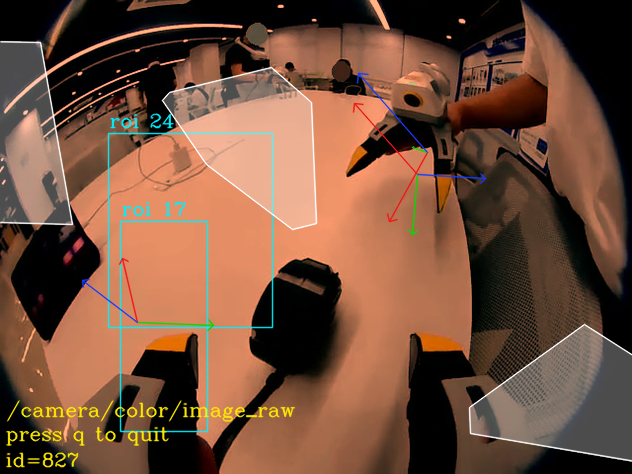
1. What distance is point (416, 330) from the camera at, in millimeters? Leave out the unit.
187
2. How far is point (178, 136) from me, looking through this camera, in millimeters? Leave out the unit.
676
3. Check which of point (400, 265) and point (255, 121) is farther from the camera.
point (255, 121)
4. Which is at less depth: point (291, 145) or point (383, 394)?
point (383, 394)
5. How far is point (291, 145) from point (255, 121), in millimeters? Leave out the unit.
364
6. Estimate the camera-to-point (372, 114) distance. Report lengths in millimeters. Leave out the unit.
884
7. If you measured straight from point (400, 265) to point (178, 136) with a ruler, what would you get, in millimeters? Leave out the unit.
926
